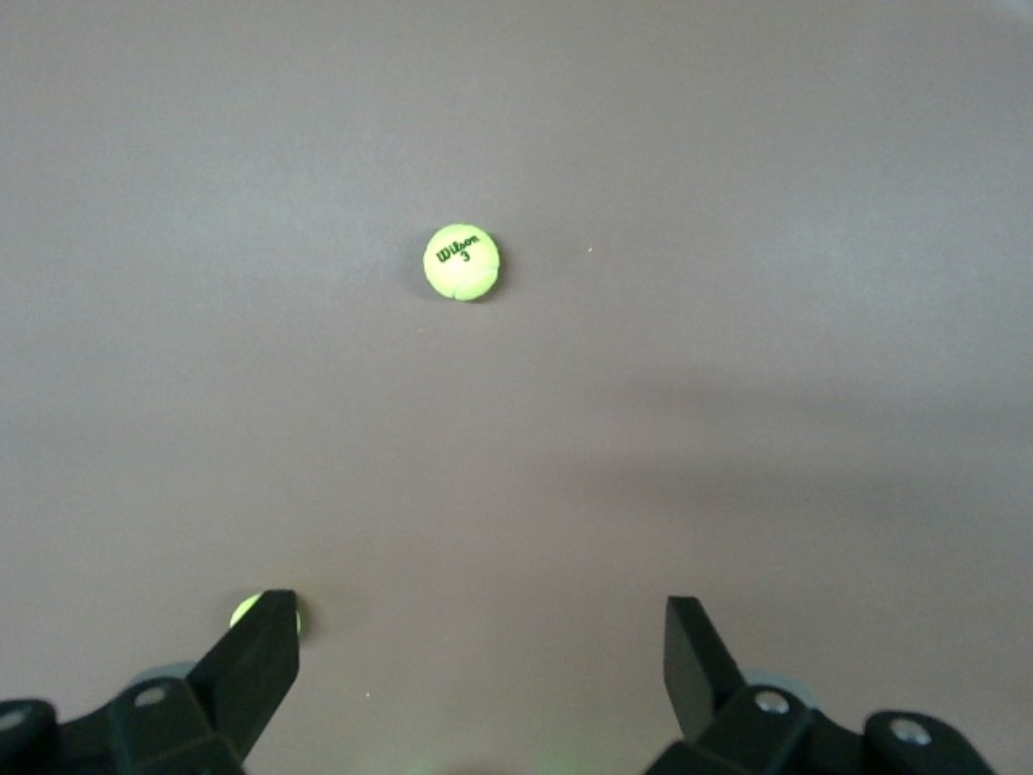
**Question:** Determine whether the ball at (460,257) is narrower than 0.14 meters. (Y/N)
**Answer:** Y.

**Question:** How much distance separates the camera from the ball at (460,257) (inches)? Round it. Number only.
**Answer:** 22

